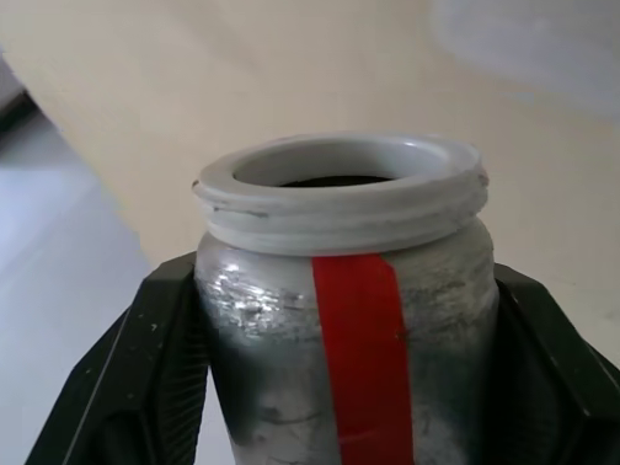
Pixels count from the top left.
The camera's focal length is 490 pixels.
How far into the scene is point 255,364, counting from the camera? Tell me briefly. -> I'd say 69 millimeters.
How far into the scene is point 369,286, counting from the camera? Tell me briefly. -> I'd say 61 millimeters.
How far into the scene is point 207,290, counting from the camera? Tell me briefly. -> I'd say 71 millimeters.
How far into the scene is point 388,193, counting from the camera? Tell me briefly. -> I'd say 60 millimeters.
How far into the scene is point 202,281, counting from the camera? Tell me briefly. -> I'd say 73 millimeters.
